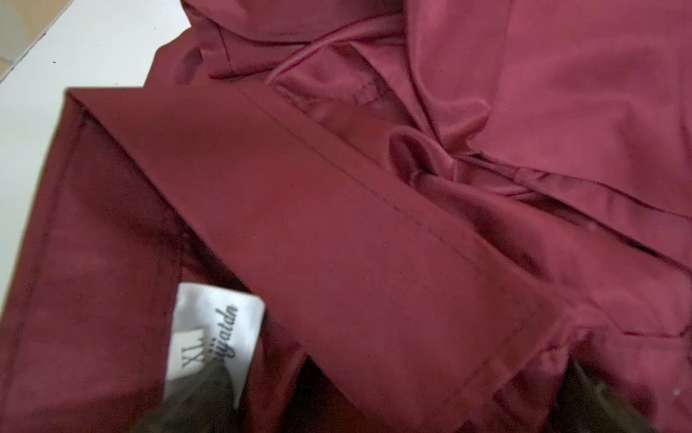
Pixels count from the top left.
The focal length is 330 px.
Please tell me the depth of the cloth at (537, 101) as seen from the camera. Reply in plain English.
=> I'd say 12.0 centimeters.
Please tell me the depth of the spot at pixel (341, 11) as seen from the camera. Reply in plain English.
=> I'd say 13.9 centimeters.
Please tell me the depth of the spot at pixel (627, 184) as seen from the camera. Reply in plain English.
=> I'd say 11.0 centimeters.
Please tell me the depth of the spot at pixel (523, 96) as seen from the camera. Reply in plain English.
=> I'd say 12.1 centimeters.
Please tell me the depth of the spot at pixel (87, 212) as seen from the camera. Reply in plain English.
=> I'd say 10.7 centimeters.
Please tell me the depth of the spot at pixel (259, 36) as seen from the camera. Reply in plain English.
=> I'd say 14.7 centimeters.
